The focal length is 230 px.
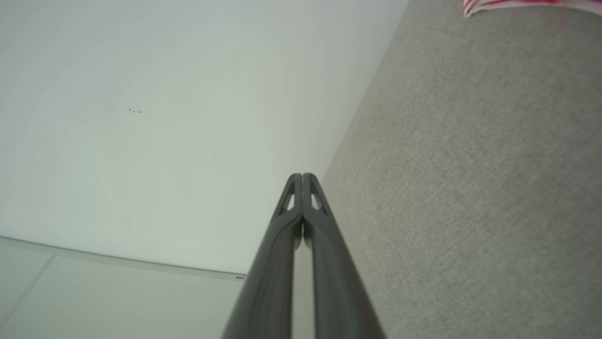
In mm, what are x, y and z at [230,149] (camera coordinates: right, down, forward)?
(-206, -52, 683)

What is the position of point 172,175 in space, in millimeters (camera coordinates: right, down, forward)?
(-410, 30, 740)

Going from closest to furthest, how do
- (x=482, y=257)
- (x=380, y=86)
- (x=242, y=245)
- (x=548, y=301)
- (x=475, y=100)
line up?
(x=548, y=301) < (x=482, y=257) < (x=475, y=100) < (x=380, y=86) < (x=242, y=245)

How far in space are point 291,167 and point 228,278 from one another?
2.230 ft

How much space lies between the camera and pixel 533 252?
0.11 m

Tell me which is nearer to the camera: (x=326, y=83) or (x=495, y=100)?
(x=495, y=100)

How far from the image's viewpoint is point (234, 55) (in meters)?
0.54

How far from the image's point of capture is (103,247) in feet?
3.12

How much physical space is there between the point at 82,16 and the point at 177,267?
3.117 feet

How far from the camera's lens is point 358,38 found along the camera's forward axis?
51.7cm

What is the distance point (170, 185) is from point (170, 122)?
236 mm

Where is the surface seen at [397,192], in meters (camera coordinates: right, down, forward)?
(0.097, 0.026, 0.227)

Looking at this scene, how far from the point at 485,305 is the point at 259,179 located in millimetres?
658

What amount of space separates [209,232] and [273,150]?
458mm

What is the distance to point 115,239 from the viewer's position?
0.92 metres

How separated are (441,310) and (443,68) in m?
0.20

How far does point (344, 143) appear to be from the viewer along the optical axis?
0.42 metres

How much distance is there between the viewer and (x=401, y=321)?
187mm

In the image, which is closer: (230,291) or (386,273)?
(386,273)

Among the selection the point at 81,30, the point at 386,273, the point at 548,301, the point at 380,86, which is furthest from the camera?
the point at 81,30

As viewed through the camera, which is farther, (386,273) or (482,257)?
(386,273)

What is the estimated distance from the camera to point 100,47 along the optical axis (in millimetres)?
532

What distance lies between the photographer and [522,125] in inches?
5.22
